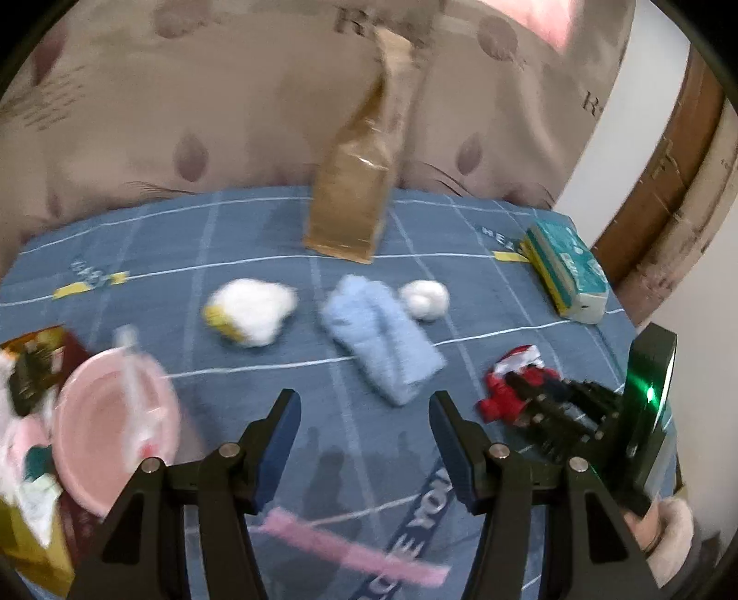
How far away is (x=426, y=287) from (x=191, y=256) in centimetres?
25.5

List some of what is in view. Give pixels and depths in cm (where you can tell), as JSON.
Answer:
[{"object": "pink strip", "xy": [351, 549], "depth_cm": 14.4}, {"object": "folded light blue towel", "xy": [383, 337], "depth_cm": 22.1}, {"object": "pink mug", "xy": [116, 425]}, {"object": "white fluffy ball", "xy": [425, 300], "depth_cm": 25.1}]

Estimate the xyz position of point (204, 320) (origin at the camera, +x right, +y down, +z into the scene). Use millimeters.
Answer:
(-145, 2, 229)

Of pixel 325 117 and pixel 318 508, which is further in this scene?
pixel 325 117

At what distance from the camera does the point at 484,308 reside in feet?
0.999

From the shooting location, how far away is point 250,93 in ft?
0.836

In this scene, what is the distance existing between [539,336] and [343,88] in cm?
40.3

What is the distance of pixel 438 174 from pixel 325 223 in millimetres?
277

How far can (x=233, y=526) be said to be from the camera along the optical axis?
0.149 feet

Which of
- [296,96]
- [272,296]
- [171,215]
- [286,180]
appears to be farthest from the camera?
[286,180]

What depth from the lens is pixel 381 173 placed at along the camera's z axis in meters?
0.225

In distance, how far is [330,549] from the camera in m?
0.142

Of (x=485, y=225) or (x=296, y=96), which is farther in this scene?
(x=485, y=225)

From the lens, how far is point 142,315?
217 millimetres

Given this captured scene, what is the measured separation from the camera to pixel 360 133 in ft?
0.650

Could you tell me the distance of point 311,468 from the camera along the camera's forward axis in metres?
0.177

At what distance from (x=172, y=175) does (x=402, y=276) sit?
1.189 feet

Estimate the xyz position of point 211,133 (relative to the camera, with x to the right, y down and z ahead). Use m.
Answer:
(-0.206, -0.252, 0.283)
